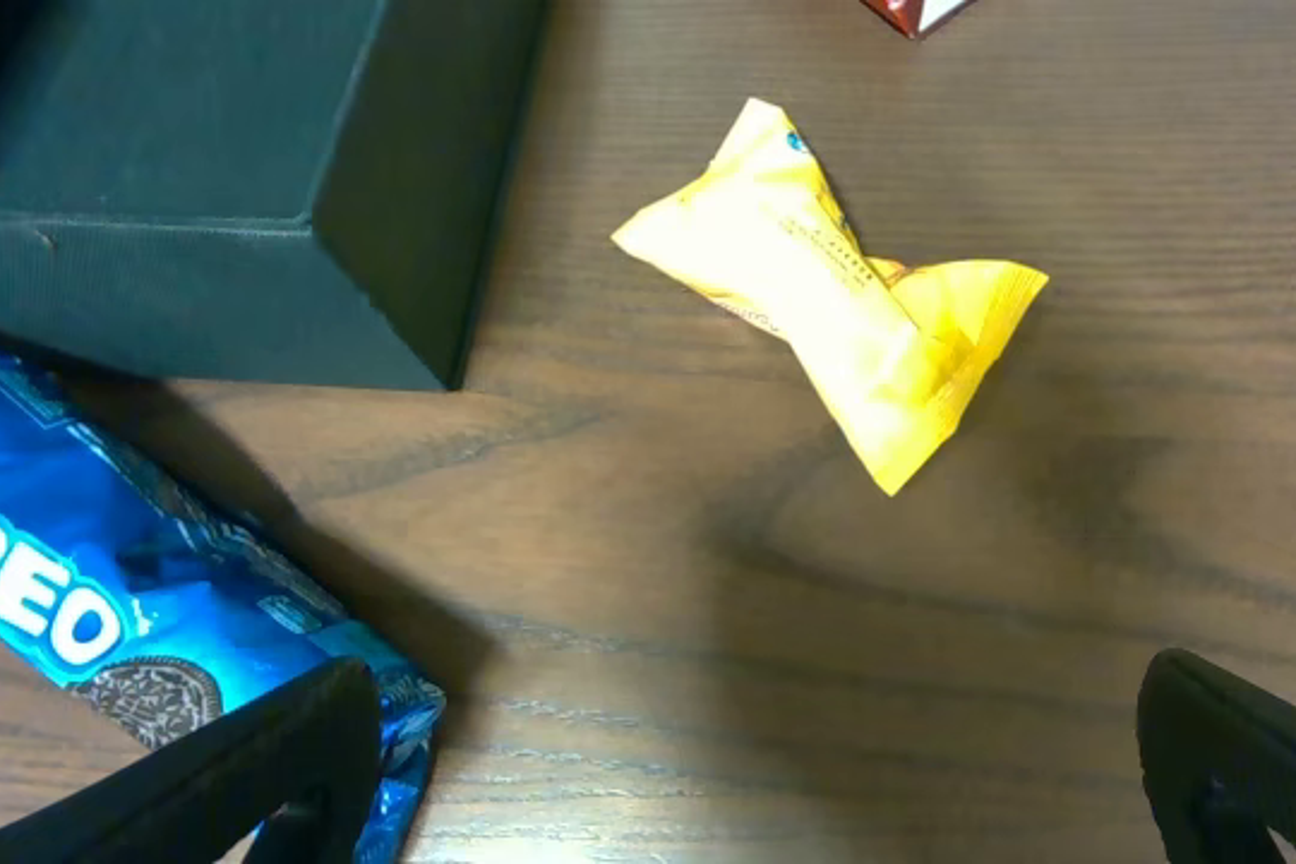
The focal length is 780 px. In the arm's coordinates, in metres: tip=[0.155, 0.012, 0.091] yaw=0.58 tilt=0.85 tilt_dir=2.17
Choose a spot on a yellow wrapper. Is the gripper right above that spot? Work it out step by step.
Yellow wrapper: pixel (894, 332)
Going straight down, the gripper lands at: (757, 745)
Error right in the image ≈ 0.033 m
Error up in the image ≈ 0.089 m
Image right, in the arm's axes = (cos(yaw), sin(yaw)) = (cos(0.58), sin(0.58)) = (0.836, 0.548)
Image up, in the arm's axes = (-sin(yaw), cos(yaw)) = (-0.548, 0.836)
Move = error right · image right + error up · image up = 0.033 · (0.836, 0.548) + 0.089 · (-0.548, 0.836) = (-0.021, 0.092) m
Goal = tip + move = (0.155, 0.012) + (-0.021, 0.092) = (0.134, 0.104) m
Distance to move = √((-0.021)² + 0.092²) = 0.094 m
Lined up (within 0.02 m)? 0.094 ≥ 0.02, so no
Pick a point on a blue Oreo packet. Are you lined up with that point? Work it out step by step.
Blue Oreo packet: pixel (133, 579)
Going straight down, the gripper lands at: (757, 745)
Error right in the image ≈ -0.134 m
Error up in the image ≈ 0.031 m
Image right, in the arm's axes = (cos(yaw), sin(yaw)) = (cos(0.58), sin(0.58)) = (0.836, 0.548)
Image up, in the arm's axes = (-sin(yaw), cos(yaw)) = (-0.548, 0.836)
Move = error right · image right + error up · image up = -0.134 · (0.836, 0.548) + 0.031 · (-0.548, 0.836) = (-0.129, -0.048) m
Goal = tip + move = (0.155, 0.012) + (-0.129, -0.048) = (0.026, -0.036) m
Distance to move = √((-0.129)² + (-0.048)²) = 0.138 m
Lined up (within 0.02 m)? 0.138 ≥ 0.02, so no
